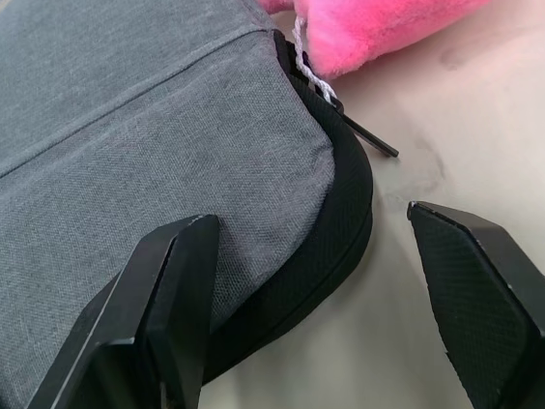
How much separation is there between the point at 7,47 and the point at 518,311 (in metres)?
0.195

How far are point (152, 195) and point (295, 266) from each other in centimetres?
4.6

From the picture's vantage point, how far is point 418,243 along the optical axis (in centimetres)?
10.4

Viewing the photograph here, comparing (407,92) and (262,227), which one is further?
(407,92)

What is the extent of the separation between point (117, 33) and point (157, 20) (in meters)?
0.016

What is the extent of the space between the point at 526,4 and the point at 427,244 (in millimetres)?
112

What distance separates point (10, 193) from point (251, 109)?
0.084 meters

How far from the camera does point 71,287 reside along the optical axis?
10.6cm

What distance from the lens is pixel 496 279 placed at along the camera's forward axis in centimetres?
6.4

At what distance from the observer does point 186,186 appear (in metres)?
0.109

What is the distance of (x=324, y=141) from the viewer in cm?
11.1

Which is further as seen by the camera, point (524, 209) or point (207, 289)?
point (524, 209)

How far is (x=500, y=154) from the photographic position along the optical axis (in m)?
0.126

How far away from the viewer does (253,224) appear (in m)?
0.106

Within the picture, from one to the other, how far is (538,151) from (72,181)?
5.86 inches

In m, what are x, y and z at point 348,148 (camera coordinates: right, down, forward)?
(0.022, -0.017, 0.111)

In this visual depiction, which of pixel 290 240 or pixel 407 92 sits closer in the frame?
pixel 290 240

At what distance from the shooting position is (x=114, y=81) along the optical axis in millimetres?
130

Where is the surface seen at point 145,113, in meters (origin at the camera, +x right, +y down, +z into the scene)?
(-0.040, -0.029, 0.119)

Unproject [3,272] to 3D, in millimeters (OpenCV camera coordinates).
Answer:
(-80, 20, 111)

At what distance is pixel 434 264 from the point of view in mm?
92
